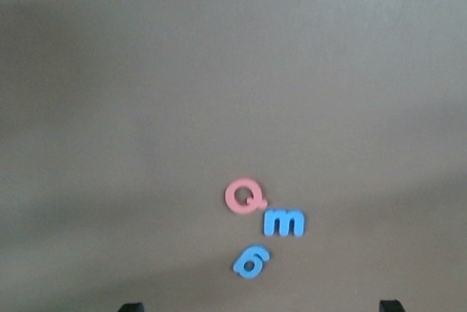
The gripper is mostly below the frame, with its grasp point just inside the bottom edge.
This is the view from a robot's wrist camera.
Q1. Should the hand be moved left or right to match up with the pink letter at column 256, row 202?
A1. left

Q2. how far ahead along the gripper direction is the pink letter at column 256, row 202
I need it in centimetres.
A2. 19.8

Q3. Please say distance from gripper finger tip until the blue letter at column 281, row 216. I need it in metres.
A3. 0.202

